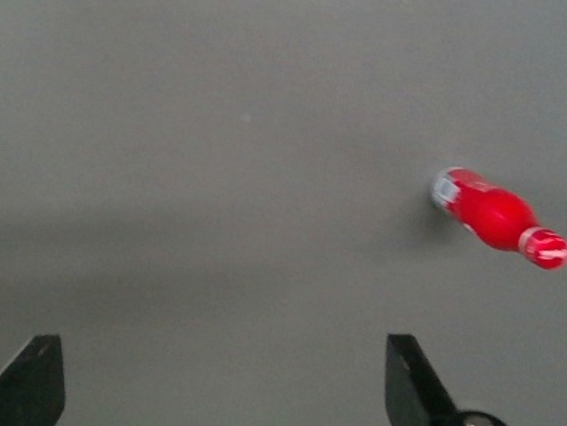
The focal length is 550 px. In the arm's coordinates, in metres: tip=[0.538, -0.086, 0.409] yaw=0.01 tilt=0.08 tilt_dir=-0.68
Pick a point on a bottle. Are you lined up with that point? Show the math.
Bottle: at (492, 211)
Where the gripper would land: (220, 136)
Error right in the image: about 0.226 m
Error up in the image: about -0.052 m
Image right, in the arm's axes = (cos(yaw), sin(yaw)) = (cos(0.01), sin(0.01)) = (1.000, 0.010)
Image up, in the arm's axes = (-sin(yaw), cos(yaw)) = (-0.010, 1.000)
Move = error right * image right + error up * image up = 0.226 * (1.000, 0.010) + (-0.052) * (-0.010, 1.000) = (0.227, -0.050) m
Goal = tip + move = (0.538, -0.086) + (0.227, -0.050) = (0.765, -0.136) m
Length of the move = sqrt(0.227^2 + (-0.050)^2) = 0.232 m
Lined up (within 0.02 m)? 0.232 >= 0.02, so no
